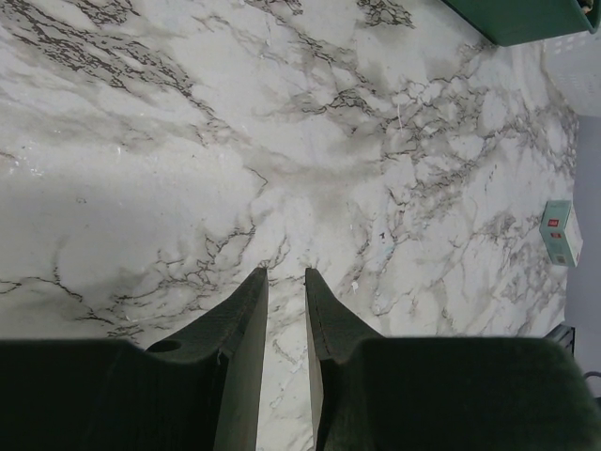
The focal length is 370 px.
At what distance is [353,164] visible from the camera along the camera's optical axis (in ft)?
0.846

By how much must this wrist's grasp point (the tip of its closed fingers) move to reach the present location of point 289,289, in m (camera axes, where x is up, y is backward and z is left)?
(-0.018, -0.079, 0.002)

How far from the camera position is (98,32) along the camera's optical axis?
148 mm

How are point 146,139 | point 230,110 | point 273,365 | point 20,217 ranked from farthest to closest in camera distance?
point 273,365 > point 230,110 > point 146,139 > point 20,217

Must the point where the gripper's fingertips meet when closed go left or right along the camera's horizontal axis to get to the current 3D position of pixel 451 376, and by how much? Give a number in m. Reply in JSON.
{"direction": "right", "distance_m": 0.020}

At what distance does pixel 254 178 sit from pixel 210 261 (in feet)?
0.169

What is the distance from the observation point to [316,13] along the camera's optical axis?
0.225 m

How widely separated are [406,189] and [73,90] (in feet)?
0.783

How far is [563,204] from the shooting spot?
55.1cm

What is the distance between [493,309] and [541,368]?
1.585 ft

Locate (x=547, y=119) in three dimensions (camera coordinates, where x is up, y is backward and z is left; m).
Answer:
(0.163, -0.538, -0.360)

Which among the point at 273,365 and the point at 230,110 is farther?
the point at 273,365

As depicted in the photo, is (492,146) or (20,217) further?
(492,146)

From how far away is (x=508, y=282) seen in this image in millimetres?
484

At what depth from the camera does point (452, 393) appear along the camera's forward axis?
3.1 cm

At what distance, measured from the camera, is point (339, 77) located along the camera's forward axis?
24.2cm

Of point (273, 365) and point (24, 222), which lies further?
point (273, 365)

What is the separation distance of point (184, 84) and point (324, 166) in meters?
0.100

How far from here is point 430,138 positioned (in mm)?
324

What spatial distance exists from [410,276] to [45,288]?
26.3 cm

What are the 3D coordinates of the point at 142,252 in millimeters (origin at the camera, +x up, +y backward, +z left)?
(-10, -167, 73)

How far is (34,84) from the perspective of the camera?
0.444 ft

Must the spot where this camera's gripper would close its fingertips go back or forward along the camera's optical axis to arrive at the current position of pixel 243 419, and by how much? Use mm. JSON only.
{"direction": "back", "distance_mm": 58}

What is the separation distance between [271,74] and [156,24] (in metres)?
0.065

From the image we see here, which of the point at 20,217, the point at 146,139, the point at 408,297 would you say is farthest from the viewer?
the point at 408,297

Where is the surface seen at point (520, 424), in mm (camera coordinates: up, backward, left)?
(-16, -30, -18)

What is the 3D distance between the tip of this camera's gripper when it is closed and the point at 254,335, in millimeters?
43
